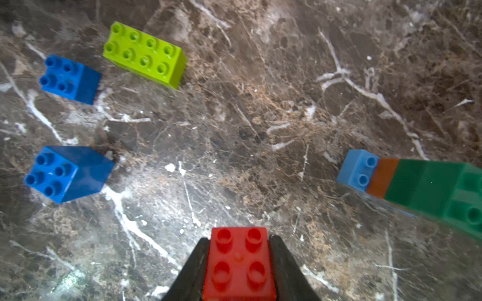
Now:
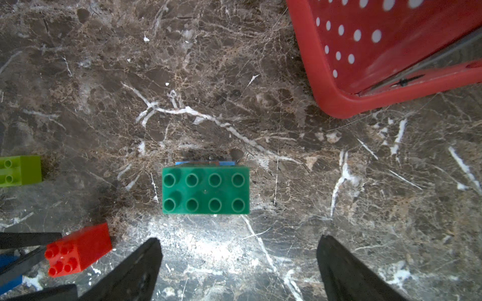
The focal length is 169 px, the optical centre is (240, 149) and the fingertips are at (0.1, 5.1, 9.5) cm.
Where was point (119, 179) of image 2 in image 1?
[268, 133]
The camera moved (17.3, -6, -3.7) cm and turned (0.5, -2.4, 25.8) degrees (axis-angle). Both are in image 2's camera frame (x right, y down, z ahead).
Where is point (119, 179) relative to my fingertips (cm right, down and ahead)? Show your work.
In image 1: (268, 133)
Lens distortion: small
With the camera's turn undone = (268, 133) rotated by (-0.5, 2.4, -25.8) degrees = (266, 122)
Disparity in x = 266 - 119 = 147 px
Pixels from centre = 266 - 240 = 26 px
Depth = (focal length · move right - pixels from centre · move ahead) / disparity = (169 · 17.3 - 26 · (-3.7)) / 147 = (2923.7 - (-96.2)) / 147 = 3019.9 / 147 = 20.5 cm
Right of the camera ≈ -14.7 cm
Down from the camera ≈ 3.4 cm
Offset = (right, down, depth) - fingertips = (-14.7, 3.4, 20.5) - (0.1, 5.1, 9.5) = (-14.8, -1.7, 11.0) cm
Between the fingers? no
